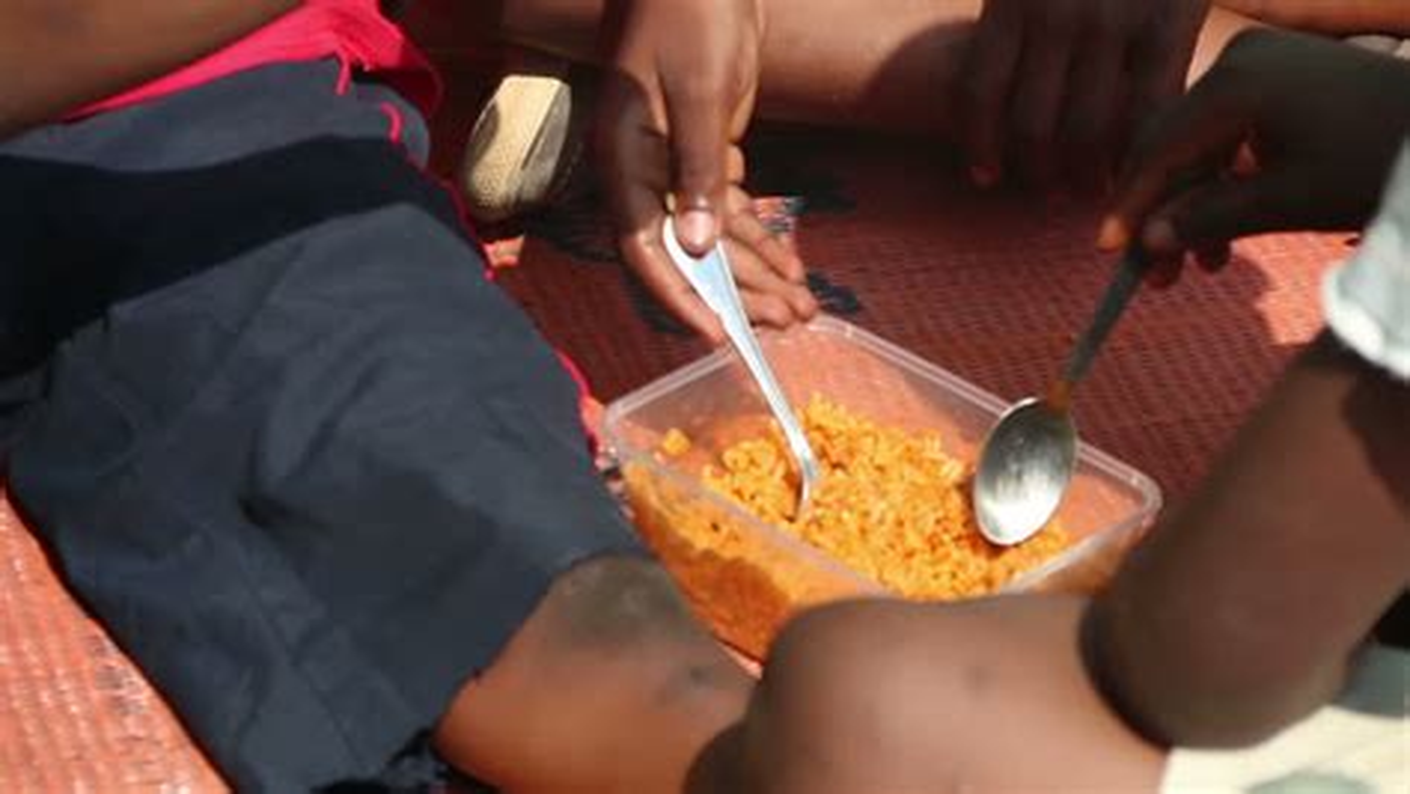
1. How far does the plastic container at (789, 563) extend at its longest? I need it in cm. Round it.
Around 23 cm long.
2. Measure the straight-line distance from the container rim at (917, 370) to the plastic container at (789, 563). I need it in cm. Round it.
roughly 18 cm
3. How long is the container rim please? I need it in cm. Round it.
Roughly 23 cm.
